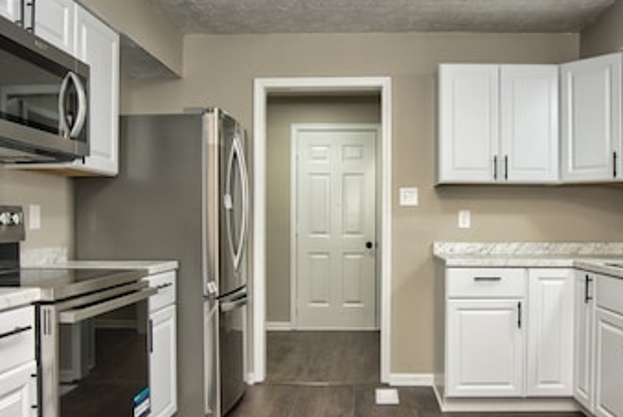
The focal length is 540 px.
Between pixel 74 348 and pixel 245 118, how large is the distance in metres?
2.29

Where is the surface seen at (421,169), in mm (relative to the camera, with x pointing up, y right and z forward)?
(262, 768, 3667)

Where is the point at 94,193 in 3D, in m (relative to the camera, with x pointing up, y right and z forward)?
(0.07, -1.15, 3.04)

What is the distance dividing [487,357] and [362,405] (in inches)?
31.8

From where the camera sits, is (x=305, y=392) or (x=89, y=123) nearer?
(x=89, y=123)

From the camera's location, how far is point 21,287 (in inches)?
69.4

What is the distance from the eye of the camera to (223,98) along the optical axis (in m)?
3.86

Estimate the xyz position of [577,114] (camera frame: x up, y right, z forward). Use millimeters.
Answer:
(568, 1626, 3160)

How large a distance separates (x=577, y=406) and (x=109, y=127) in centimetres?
298

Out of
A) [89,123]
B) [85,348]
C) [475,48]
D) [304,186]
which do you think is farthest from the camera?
[304,186]

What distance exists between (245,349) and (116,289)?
1.64m

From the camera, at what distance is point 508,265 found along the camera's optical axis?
2954 millimetres

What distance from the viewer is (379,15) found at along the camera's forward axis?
3428 mm

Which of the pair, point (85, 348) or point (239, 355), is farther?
point (239, 355)

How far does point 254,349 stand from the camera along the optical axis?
3767 mm

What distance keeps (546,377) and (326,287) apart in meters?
2.93

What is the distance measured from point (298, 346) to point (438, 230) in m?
1.88

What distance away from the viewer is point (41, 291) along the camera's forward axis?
173 cm

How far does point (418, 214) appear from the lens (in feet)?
12.0

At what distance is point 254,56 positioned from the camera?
3.85m

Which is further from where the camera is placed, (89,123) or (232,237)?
(232,237)

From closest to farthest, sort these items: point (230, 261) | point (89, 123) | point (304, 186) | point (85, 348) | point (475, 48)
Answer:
point (85, 348) → point (89, 123) → point (230, 261) → point (475, 48) → point (304, 186)

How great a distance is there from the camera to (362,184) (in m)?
5.61
